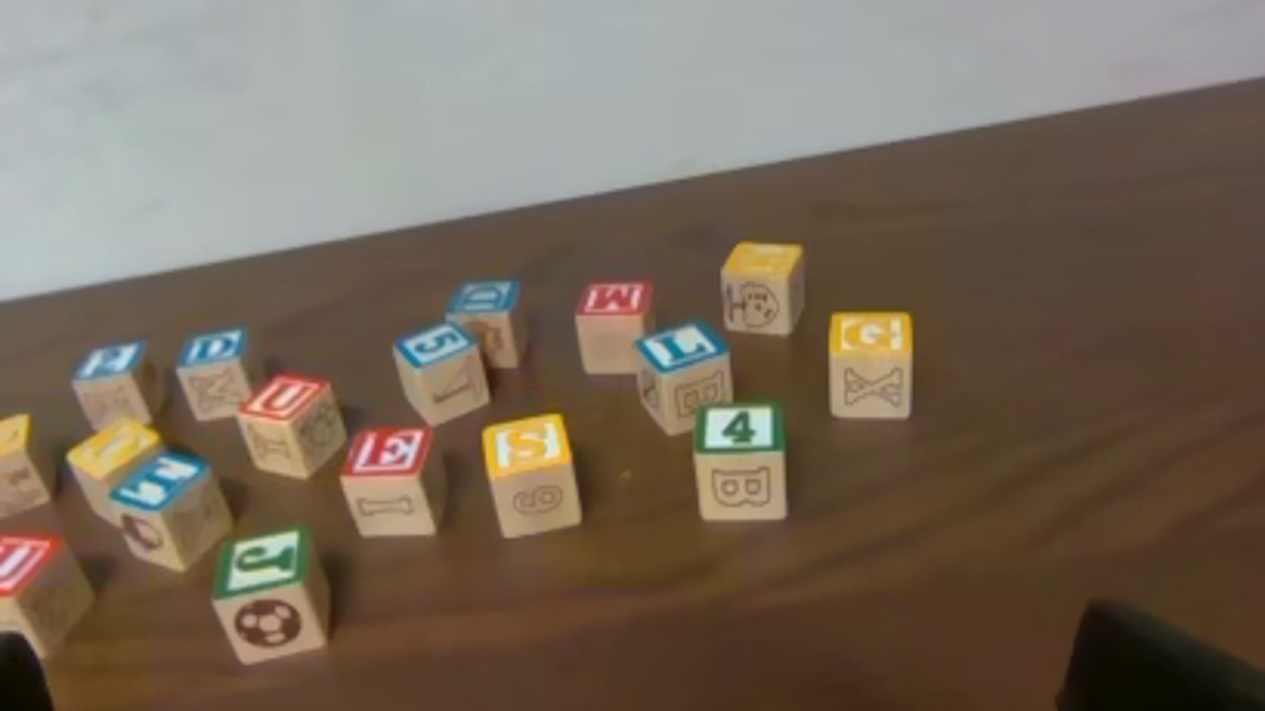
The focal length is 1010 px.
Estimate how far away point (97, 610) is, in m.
0.371
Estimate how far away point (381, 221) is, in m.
0.622
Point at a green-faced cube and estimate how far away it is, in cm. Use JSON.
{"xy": [273, 595], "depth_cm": 32.4}
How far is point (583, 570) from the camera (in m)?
0.346
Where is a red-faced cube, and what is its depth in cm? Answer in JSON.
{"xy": [397, 480], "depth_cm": 36.3}
